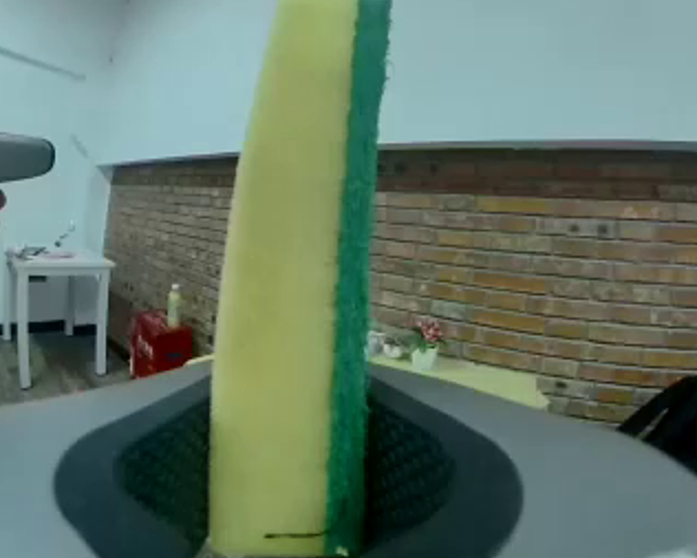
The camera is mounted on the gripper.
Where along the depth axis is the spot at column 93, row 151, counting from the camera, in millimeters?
2112 millimeters
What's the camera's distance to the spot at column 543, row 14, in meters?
0.730 meters
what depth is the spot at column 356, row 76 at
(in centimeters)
8.1 centimeters
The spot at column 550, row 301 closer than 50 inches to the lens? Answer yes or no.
yes
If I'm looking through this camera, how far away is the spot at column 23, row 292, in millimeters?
1325 millimeters
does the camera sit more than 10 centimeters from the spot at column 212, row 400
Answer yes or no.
no
